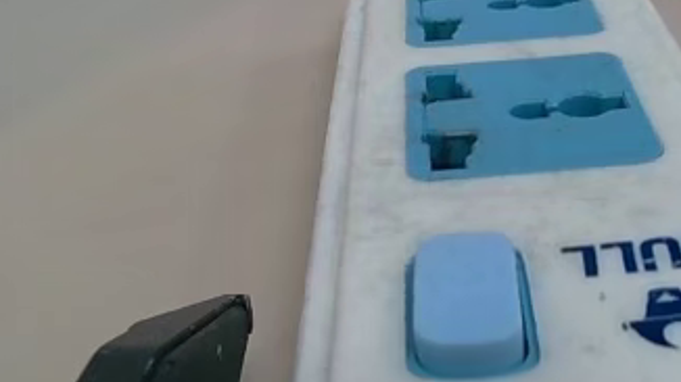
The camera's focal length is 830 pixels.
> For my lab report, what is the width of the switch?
0.010 m
